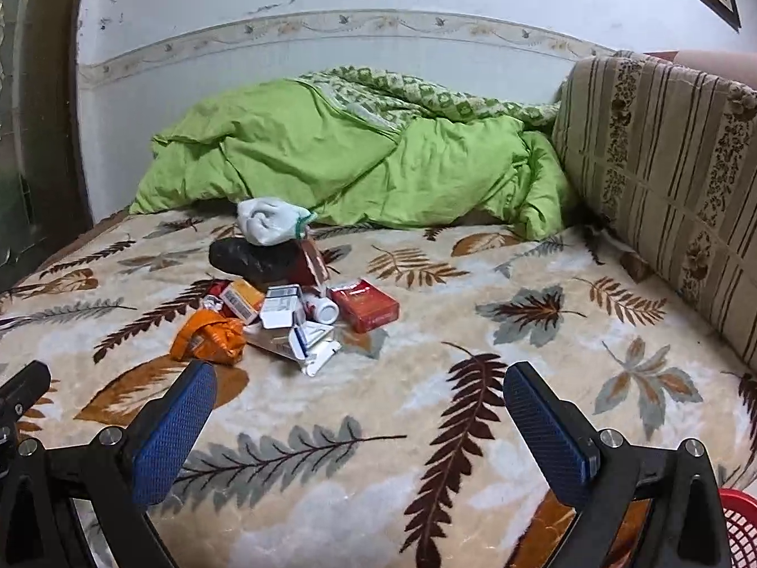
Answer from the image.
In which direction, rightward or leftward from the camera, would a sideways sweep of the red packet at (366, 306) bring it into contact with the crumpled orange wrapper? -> leftward
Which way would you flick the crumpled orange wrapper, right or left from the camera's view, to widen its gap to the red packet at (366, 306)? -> left
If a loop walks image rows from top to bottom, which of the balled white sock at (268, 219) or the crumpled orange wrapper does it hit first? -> the balled white sock
